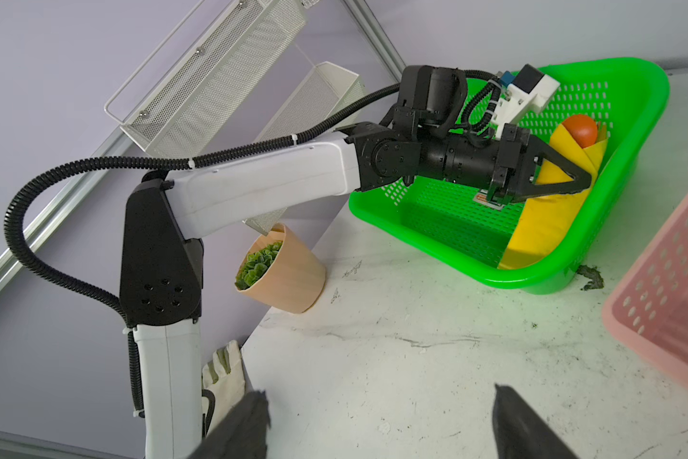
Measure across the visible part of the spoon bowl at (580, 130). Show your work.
Actual size ≈ 3.8 cm
Opposite edges: (573, 116), (595, 144)
Size in the image = √((595 − 573)² + (144 − 116)²) = 36 px
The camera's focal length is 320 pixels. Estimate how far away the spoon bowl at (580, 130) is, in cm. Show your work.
Distance from the camera = focal length × actual size / size in the image = 320 × 3.8 / 36 = 33.8 cm
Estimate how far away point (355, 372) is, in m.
0.459
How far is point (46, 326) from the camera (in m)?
0.561
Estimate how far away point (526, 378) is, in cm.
31.7
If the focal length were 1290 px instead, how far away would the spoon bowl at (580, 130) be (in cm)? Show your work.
Distance from the camera = focal length × actual size / size in the image = 1290 × 3.8 / 36 = 136.2 cm
